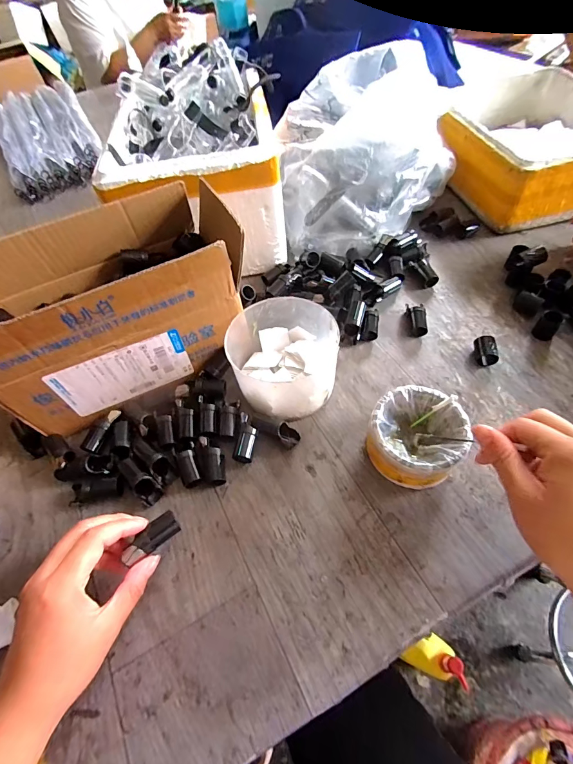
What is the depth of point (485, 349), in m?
0.403
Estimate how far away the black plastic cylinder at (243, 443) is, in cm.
37.0
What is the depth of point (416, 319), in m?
0.438
